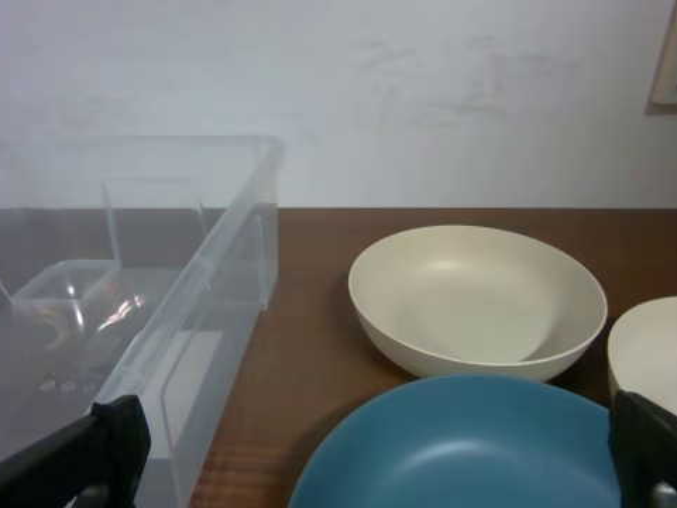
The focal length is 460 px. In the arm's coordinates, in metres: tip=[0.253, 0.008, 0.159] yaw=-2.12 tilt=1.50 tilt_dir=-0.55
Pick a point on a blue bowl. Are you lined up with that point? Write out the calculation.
Blue bowl: pixel (470, 445)
Going straight down, the gripper lands: below the picture
Offset right in the picture ~ 0.062 m
Offset up in the picture ~ 0.121 m
Picture right, in the arm's axes = (cos(yaw), sin(yaw)) = (cos(-2.12), sin(-2.12)) = (-0.522, -0.853)
Picture up, in the arm's axes = (-sin(yaw), cos(yaw)) = (0.853, -0.522)
Move = offset right * picture right + offset up * picture up = 0.062 * (-0.522, -0.853) + 0.121 * (0.853, -0.522) = (0.071, -0.116) m
New position = tip + move = (0.253, 0.008) + (0.071, -0.116) = (0.324, -0.108) m
Distance to move = sqrt(0.071**2 + (-0.116)**2) = 0.136 m
Lined up (within 0.02 m)? 0.136 >= 0.02, so no
